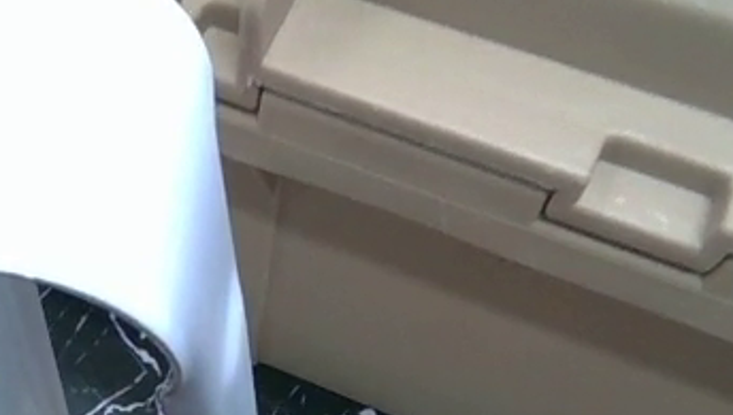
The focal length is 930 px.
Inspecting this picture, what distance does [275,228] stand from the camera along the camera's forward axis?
0.872 feet

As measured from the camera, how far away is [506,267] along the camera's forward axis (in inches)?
9.52

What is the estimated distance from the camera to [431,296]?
10.50 inches

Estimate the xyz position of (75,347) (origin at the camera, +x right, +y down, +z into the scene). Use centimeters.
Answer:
(-11.0, 5.3, 33.5)

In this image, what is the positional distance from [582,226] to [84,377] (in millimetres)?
211

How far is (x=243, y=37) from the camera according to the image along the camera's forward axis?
0.571 feet

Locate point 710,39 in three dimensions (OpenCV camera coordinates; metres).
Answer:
(0.057, -0.028, 0.175)

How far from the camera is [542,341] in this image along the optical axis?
0.264 metres

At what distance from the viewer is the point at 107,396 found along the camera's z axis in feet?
1.066

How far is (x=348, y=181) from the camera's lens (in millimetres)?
197

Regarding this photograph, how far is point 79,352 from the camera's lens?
1.094ft

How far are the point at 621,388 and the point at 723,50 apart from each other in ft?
0.398

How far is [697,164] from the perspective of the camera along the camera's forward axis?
17.9 cm

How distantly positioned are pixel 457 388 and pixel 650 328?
3.02 inches

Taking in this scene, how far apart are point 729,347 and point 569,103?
0.295 feet

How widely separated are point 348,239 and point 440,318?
3.8 cm

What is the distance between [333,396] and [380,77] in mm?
189

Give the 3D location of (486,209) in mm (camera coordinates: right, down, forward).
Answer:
(22, 1, 190)
